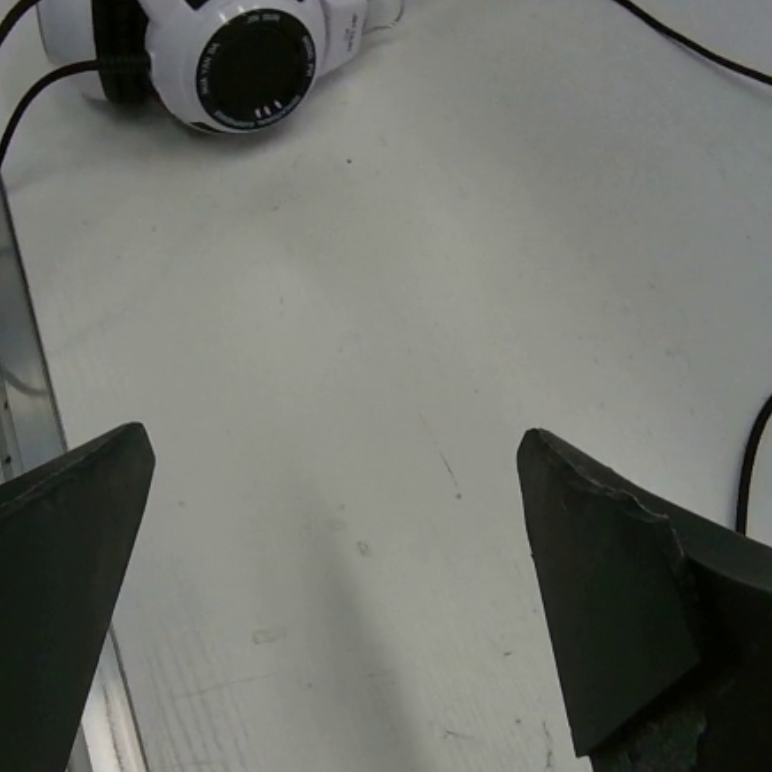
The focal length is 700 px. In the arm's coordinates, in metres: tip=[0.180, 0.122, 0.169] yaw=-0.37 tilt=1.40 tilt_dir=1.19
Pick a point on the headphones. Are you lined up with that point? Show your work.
Headphones: pixel (238, 36)
Spot straight below the gripper: (330, 594)
Error right in the image ≈ -0.051 m
Error up in the image ≈ 0.244 m
Image right, in the arm's axes = (cos(yaw), sin(yaw)) = (cos(-0.37), sin(-0.37)) = (0.932, -0.362)
Image up, in the arm's axes = (-sin(yaw), cos(yaw)) = (0.362, 0.932)
Move = error right × image right + error up × image up = -0.051 × (0.932, -0.362) + 0.244 × (0.362, 0.932) = (0.041, 0.246) m
New position = tip + move = (0.180, 0.122) + (0.041, 0.246) = (0.221, 0.368) m
Distance to move = √(0.041² + 0.246²) = 0.249 m
Lined up (within 0.02 m)? 0.249 ≥ 0.02, so no
